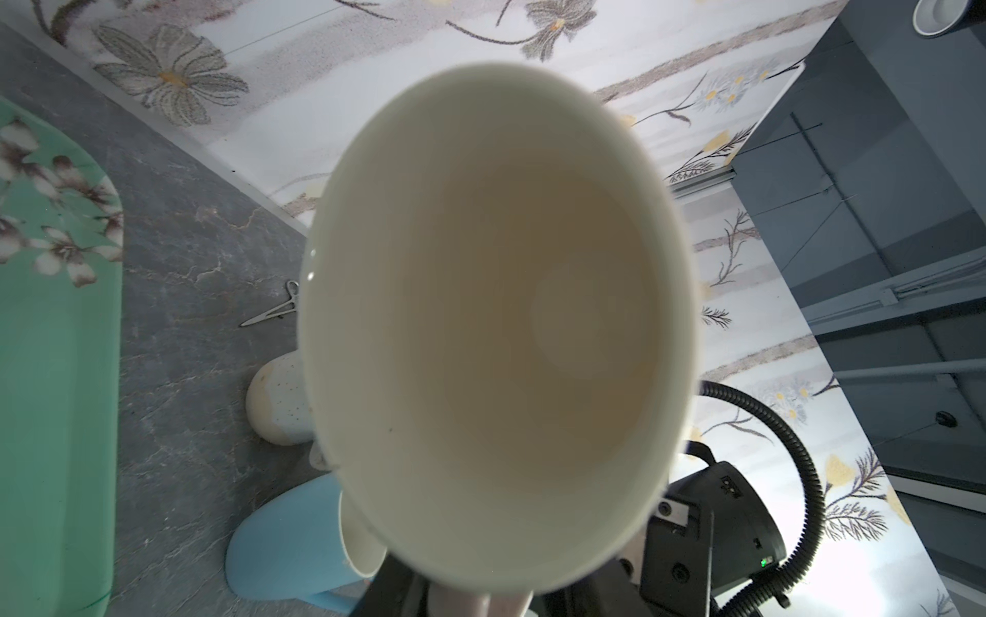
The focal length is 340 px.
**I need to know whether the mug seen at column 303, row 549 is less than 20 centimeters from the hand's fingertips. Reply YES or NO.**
NO.

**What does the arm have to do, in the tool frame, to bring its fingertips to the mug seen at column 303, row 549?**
Left by 14.5 centimeters, down by 17.2 centimeters and forward by 8.9 centimeters.

